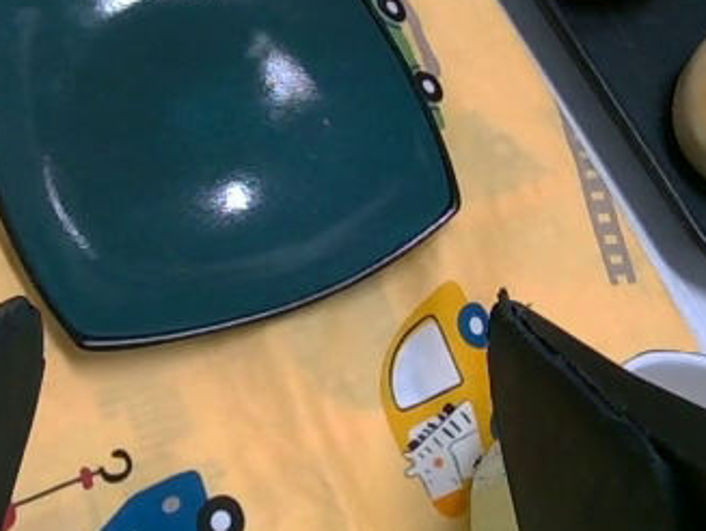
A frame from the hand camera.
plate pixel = (204, 128)
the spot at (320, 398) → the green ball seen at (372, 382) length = Not in the image.
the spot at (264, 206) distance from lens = 13.6 in.
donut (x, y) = Can't see any donut.
